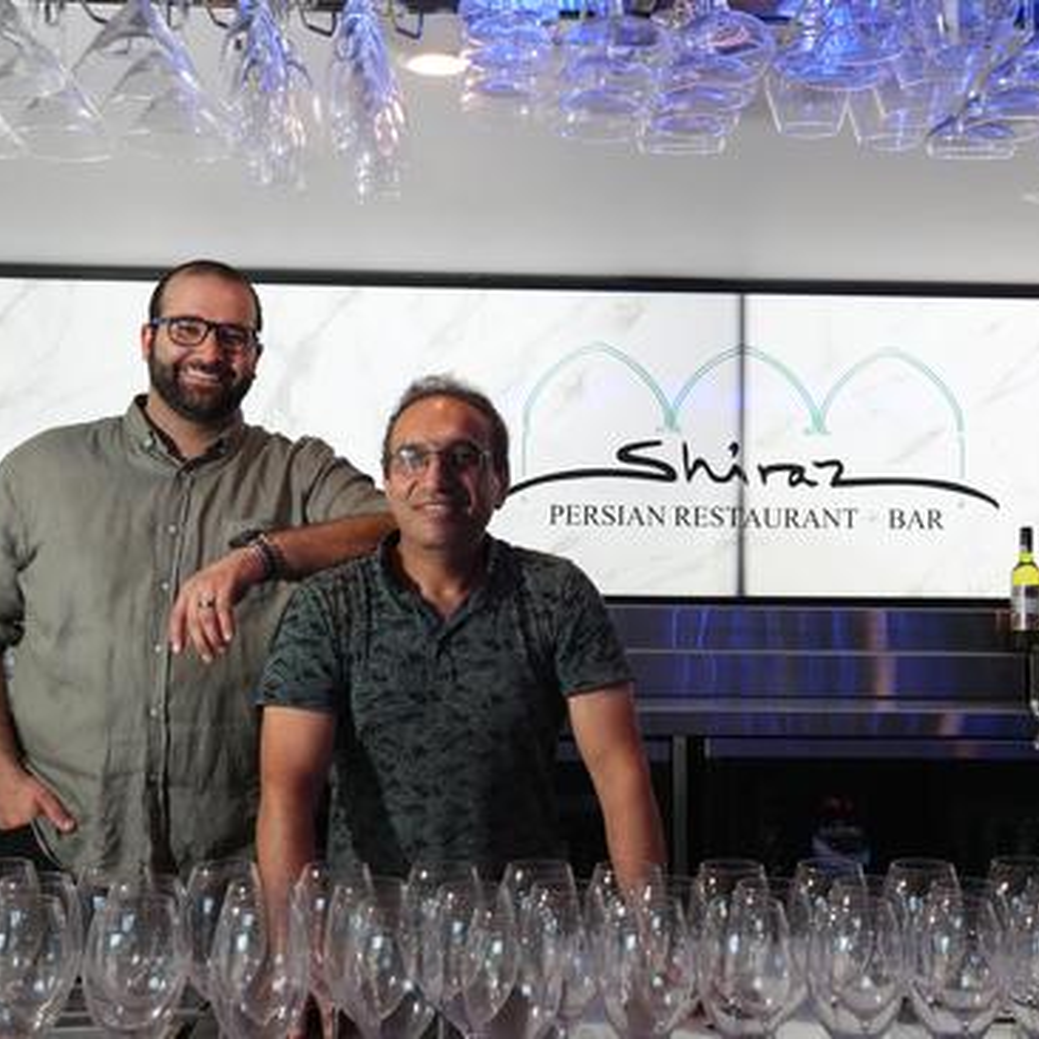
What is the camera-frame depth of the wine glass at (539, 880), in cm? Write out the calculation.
Opposite edges: (504, 888), (571, 864)
Physical span parallel to the image plane ≈ 6.1 cm
Apparent span = √((571 - 504)² + (888 - 864)²) = 71 px
Focal length ≈ 1570 px
Depth = focal length · physical span / apparent span = 1570 · 6.1 / 71 = 134.9 cm
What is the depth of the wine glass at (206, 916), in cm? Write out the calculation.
Opposite edges: (248, 857), (199, 996)
Physical span parallel to the image plane ≈ 12.0 cm
Apparent span = √((248 - 199)² + (996 - 857)²) = 147 px
Depth = focal length · physical span / apparent span = 1570 · 12.0 / 147 = 128.2 cm
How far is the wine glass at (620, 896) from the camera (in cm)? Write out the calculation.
Opposite edges: (584, 894), (667, 894)
Physical span parallel to the image plane ≈ 7.1 cm
Apparent span = 667 - 584 = 83 px
Depth = focal length · physical span / apparent span = 1570 · 7.1 / 83 = 134.3 cm
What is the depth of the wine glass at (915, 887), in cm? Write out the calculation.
Opposite edges: (884, 878), (955, 878)
Physical span parallel to the image plane ≈ 6.1 cm
Apparent span = 955 - 884 = 71 px
Depth = focal length · physical span / apparent span = 1570 · 6.1 / 71 = 134.9 cm
